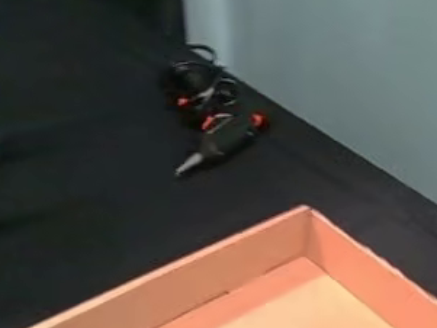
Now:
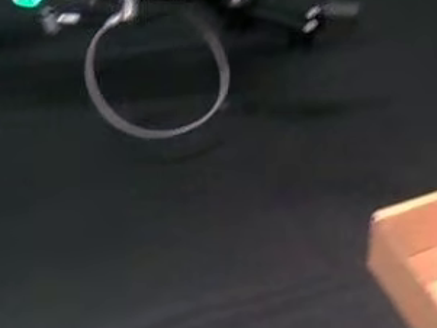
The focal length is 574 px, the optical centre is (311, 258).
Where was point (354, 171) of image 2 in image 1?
[23, 290]
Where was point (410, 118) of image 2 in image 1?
[93, 222]
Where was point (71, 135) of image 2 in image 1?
out of view
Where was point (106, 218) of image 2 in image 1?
out of view
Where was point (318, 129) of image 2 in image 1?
out of view
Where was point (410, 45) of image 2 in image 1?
[104, 147]
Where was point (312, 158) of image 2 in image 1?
out of view
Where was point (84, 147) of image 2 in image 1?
out of view
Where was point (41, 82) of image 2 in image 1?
out of view
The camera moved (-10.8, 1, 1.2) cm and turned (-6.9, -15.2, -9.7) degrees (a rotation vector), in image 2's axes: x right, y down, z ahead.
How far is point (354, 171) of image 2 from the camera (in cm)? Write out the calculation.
Match in image 1: (23, 290)
Lens distortion: small
Corrected for the turn = (23, 290) rotated by (6.9, 15.2, 9.7) degrees = (198, 188)
Parallax in x = 198 - 354 = -156 px
Pixels from centre = 198 - 311 = -113 px
Depth = (focal length · move right - pixels from centre · move ahead) / parallax = (574 · (-10.8) - (-113) · 1.2) / (-156) = (-6199.2 - (-135.6)) / (-156) = -6063.6 / (-156) = 38.9 cm
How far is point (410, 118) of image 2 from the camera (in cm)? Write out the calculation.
Match in image 1: (93, 222)
Lens distortion: small
Corrected for the turn = (93, 222) rotated by (6.9, 15.2, 9.7) degrees = (266, 134)
Parallax in x = 266 - 410 = -144 px
Pixels from centre = 266 - 311 = -45 px
Depth = (focal length · move right - pixels from centre · move ahead) / parallax = (574 · (-10.8) - (-45) · 1.2) / (-144) = (-6199.2 - (-54)) / (-144) = -6145.2 / (-144) = 42.7 cm
